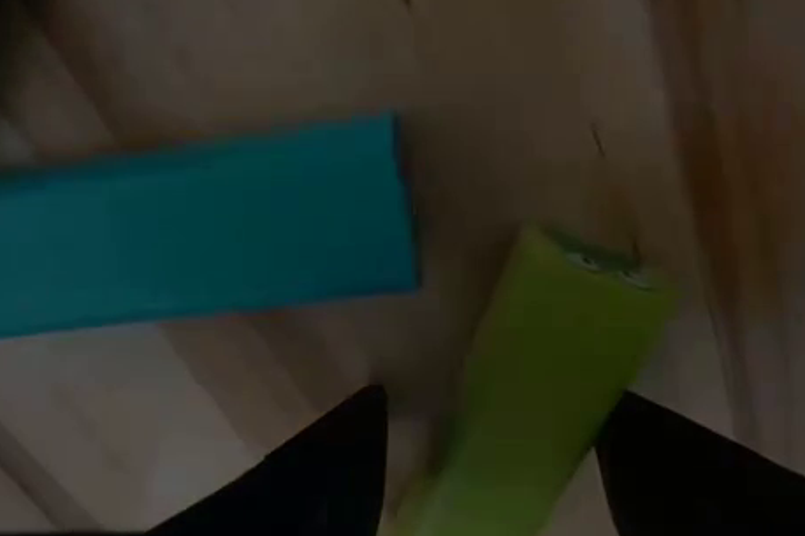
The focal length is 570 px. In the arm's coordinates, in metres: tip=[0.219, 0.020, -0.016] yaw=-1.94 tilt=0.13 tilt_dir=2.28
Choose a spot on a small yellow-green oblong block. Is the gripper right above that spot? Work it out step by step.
Small yellow-green oblong block: pixel (528, 403)
Spot straight below the gripper: (495, 410)
Gap right in the image ≈ 0.004 m
Gap up in the image ≈ 0.014 m
Image right, in the arm's axes = (cos(yaw), sin(yaw)) = (cos(-1.94), sin(-1.94)) = (-0.361, -0.933)
Image up, in the arm's axes = (-sin(yaw), cos(yaw)) = (0.933, -0.361)
Move = gap right × image right + gap up × image up = 0.004 × (-0.361, -0.933) + 0.014 × (0.933, -0.361) = (0.012, -0.009) m
New position = tip + move = (0.219, 0.020) + (0.012, -0.009) = (0.231, 0.011) m
Distance to move = √(0.012² + (-0.009)²) = 0.015 m
Lined up (within 0.02 m)? 0.015 < 0.02, so yes
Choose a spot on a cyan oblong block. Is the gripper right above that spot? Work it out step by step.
Cyan oblong block: pixel (160, 227)
Spot straight below the gripper: (495, 410)
Gap right in the image ≈ -0.043 m
Gap up in the image ≈ 0.044 m
Image right, in the arm's axes = (cos(yaw), sin(yaw)) = (cos(-1.94), sin(-1.94)) = (-0.361, -0.933)
Image up, in the arm's axes = (-sin(yaw), cos(yaw)) = (0.933, -0.361)
Move = gap right × image right + gap up × image up = -0.043 × (-0.361, -0.933) + 0.044 × (0.933, -0.361) = (0.057, 0.024) m
New position = tip + move = (0.219, 0.020) + (0.057, 0.024) = (0.276, 0.044) m
Distance to move = √(0.057² + 0.024²) = 0.062 m
Lined up (within 0.02 m)? 0.062 ≥ 0.02, so no
